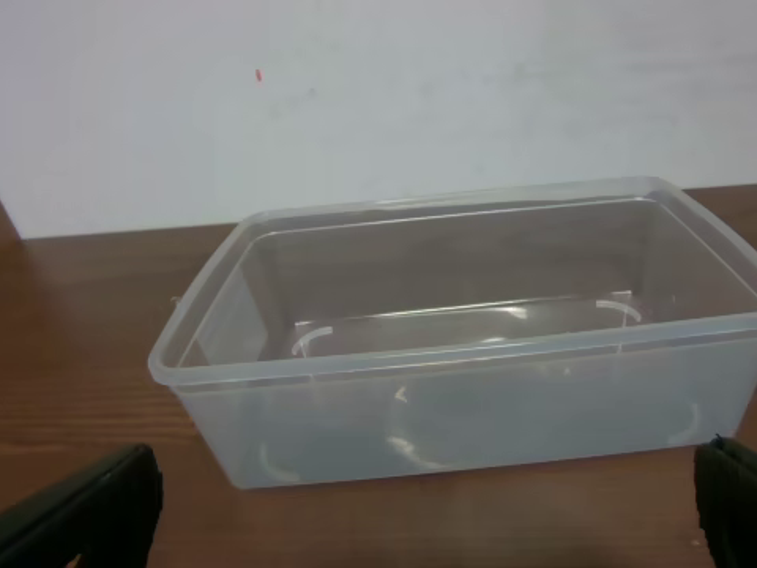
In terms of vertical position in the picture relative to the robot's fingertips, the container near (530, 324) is further up.
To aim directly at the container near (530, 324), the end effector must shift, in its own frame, down.
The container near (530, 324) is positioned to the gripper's right.
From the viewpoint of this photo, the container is 16.0 inches away.
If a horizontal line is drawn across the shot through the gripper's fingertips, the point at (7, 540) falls below it.
